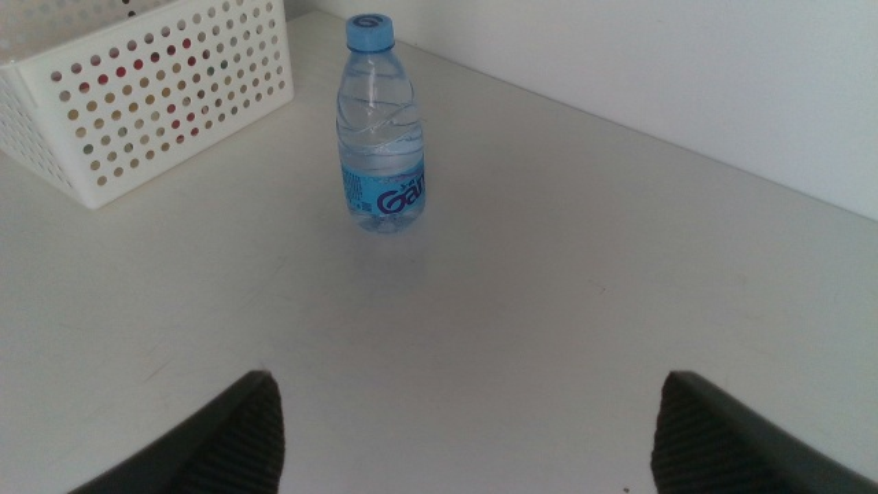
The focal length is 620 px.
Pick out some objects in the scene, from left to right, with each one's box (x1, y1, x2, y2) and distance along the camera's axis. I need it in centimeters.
white plastic basket: [0, 0, 294, 209], 48.2 cm
clear plastic water bottle: [336, 14, 425, 233], 44.2 cm

